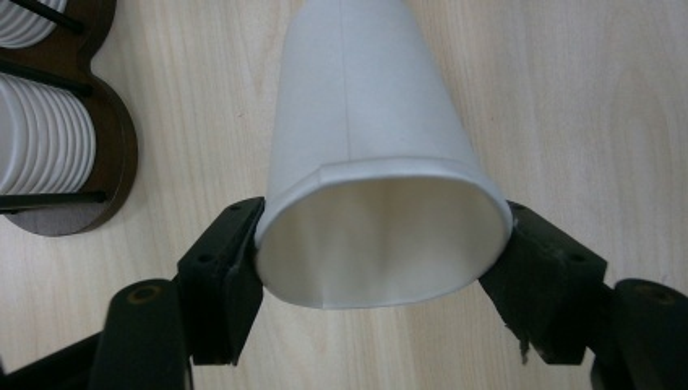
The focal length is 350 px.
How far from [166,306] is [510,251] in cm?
6.7

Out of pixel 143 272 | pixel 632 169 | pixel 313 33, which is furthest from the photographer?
pixel 143 272

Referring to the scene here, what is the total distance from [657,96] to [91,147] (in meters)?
0.31

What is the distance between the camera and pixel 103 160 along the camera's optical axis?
8.27 inches

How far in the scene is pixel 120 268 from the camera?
0.22m

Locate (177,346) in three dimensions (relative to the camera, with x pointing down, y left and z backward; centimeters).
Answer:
(2.2, 2.4, -5.1)

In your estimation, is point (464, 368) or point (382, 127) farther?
point (464, 368)

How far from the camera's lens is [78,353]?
0.06m

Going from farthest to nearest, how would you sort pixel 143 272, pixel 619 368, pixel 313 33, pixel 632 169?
pixel 143 272, pixel 632 169, pixel 313 33, pixel 619 368

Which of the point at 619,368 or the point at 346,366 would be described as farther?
the point at 346,366

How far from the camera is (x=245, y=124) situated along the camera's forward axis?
0.21m

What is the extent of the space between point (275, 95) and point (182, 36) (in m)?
0.07

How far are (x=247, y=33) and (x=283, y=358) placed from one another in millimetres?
193

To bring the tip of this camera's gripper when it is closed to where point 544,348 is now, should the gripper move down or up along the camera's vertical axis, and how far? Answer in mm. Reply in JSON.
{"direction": "down", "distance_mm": 22}

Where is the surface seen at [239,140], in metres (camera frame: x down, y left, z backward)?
(-0.032, 0.062, -0.209)

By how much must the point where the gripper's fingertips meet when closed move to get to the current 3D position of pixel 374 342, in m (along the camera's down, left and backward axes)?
(0.076, -0.007, -0.087)

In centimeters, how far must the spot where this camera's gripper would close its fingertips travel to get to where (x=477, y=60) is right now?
12.4

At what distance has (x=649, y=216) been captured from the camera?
177 millimetres

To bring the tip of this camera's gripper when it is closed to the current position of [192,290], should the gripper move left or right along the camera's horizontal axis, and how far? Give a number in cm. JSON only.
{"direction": "left", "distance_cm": 3.8}

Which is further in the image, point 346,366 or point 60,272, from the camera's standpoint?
point 60,272

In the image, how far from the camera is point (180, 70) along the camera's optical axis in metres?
0.21

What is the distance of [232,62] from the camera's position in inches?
8.17

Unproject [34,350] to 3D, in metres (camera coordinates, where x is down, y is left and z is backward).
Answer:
(0.105, 0.209, -0.237)

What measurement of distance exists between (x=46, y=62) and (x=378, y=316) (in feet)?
0.82

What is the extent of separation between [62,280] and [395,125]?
0.27 meters

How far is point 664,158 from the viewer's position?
0.17 meters

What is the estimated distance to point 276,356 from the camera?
0.689ft
